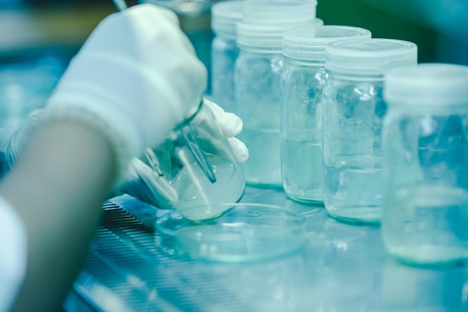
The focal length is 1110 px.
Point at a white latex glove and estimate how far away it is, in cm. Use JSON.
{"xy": [131, 80], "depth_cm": 69.9}
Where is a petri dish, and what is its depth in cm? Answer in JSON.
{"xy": [233, 234], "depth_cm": 78.2}
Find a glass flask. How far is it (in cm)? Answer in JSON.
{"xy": [356, 124], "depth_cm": 80.9}
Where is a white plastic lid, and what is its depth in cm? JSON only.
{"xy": [369, 56], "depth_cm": 76.4}
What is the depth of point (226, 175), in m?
0.826
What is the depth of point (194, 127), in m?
0.812
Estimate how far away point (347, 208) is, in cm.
80.4
